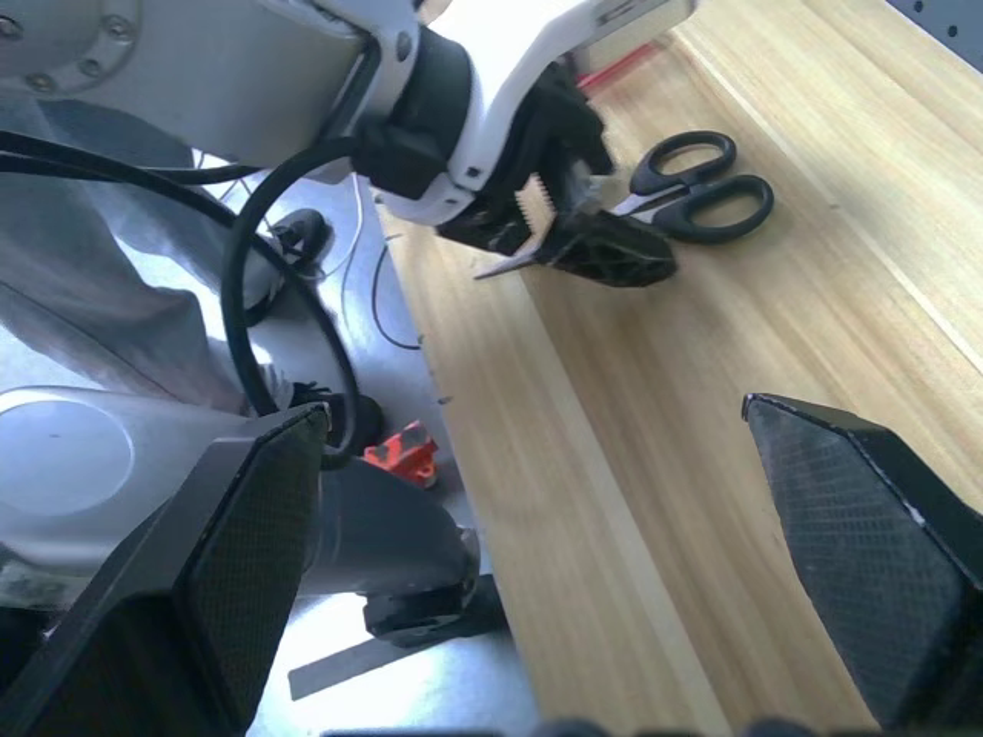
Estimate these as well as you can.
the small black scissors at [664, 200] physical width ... 0.063 m
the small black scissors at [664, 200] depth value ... 0.274 m
